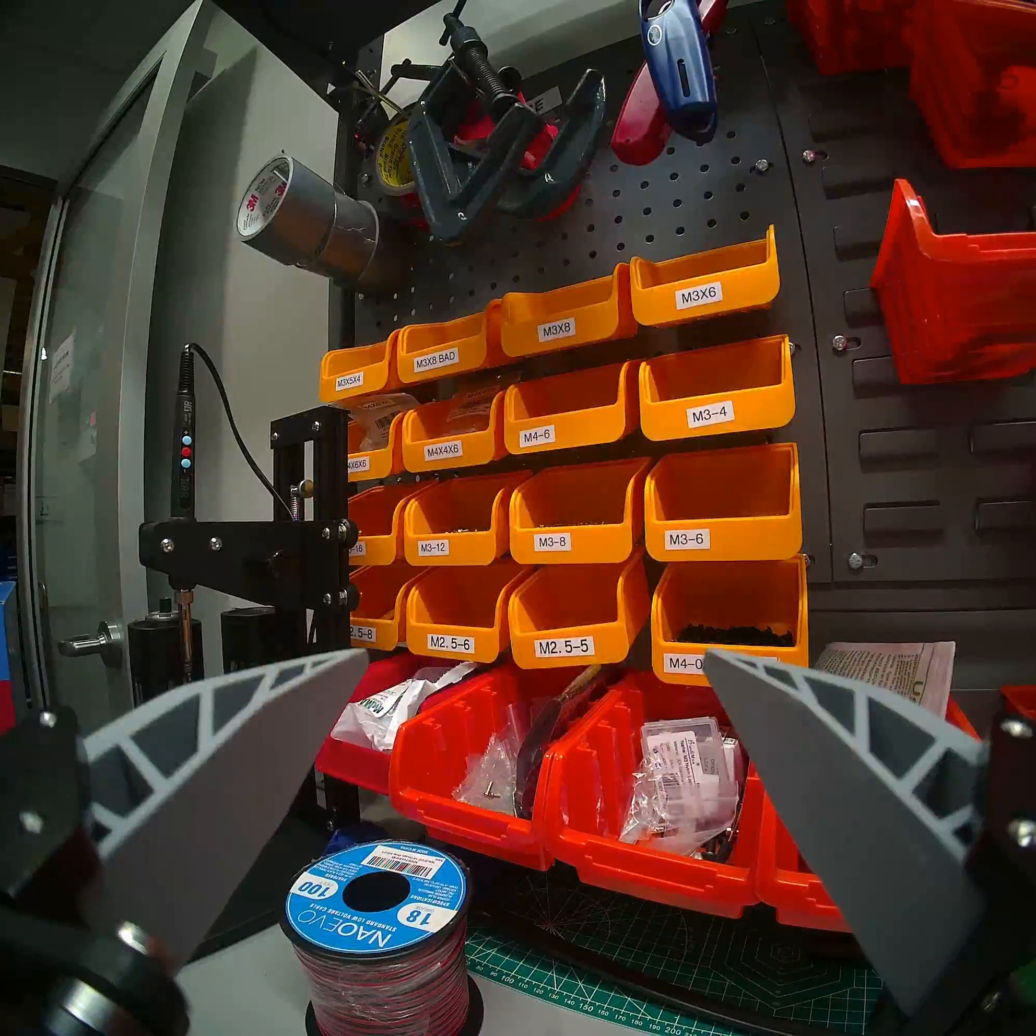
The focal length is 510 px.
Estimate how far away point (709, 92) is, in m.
0.255
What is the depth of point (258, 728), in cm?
7.4
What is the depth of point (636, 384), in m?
0.337
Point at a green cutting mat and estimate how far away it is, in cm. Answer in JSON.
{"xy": [573, 984], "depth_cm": 25.5}
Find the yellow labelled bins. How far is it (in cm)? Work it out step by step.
Pixel: (574, 507)
Endpoints: (509, 510), (642, 510)
Size in pixels = 642 - 509 = 133 px
Physical size ~ 9.7 cm
Distance = focal length * physical size / size in pixels = 510 * 9.7 / 133 = 37.2 cm
